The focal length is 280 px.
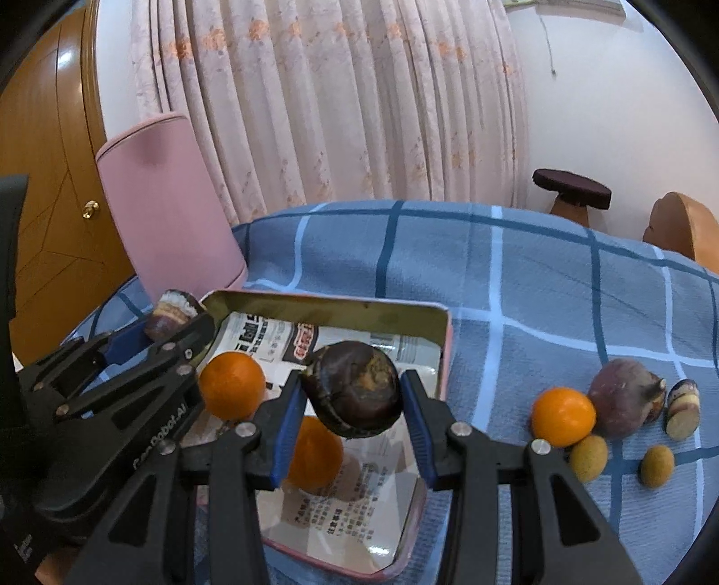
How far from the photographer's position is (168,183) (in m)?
0.207

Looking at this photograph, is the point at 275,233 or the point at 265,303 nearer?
the point at 265,303

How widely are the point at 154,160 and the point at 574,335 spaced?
0.408m

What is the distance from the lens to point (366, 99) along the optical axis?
913mm

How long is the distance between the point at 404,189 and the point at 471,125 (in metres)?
0.731

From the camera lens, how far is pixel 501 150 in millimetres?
1523

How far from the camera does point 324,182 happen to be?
1.004m

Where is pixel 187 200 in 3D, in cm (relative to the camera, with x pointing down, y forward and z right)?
(-11.1, 23.1, -16.9)

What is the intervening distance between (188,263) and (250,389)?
0.176 metres

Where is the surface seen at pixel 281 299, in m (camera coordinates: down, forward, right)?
(-0.007, 0.211, -0.054)

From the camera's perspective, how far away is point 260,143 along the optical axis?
79.8cm

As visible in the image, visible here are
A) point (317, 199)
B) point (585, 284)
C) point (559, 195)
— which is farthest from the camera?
point (559, 195)

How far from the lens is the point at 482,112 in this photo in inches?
52.49

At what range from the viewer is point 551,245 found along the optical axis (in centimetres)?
20.0

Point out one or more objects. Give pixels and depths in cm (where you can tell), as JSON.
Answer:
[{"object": "metal tray", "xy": [342, 311], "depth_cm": 19.8}, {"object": "dark water chestnut", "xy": [353, 394]}]

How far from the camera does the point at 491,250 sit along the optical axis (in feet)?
0.733

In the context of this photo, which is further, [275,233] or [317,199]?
[317,199]

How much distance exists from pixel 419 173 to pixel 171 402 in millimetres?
1325
